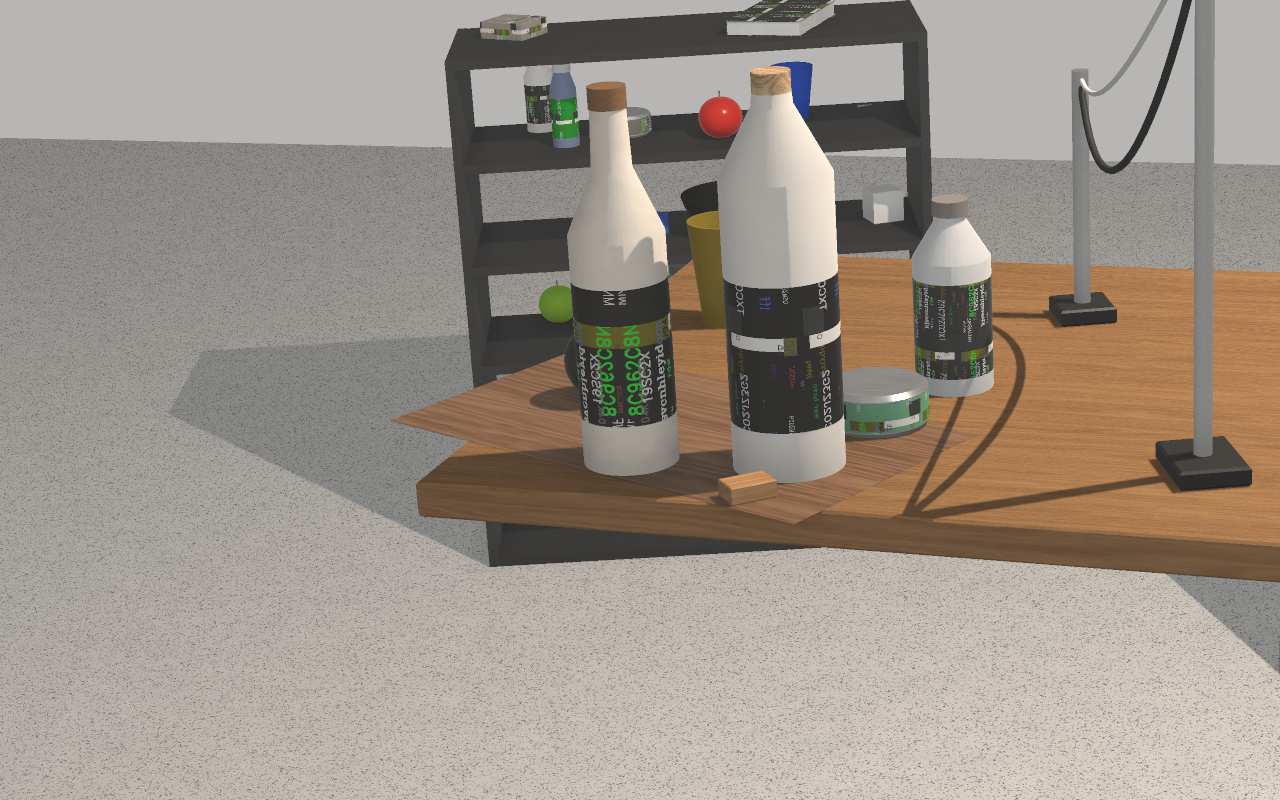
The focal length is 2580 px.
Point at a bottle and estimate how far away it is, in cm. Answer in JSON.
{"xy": [781, 291], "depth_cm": 192.7}
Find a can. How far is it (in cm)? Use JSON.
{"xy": [884, 402], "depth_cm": 204.6}
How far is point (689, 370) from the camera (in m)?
2.259
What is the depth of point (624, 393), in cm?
199.2
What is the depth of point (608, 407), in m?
1.999
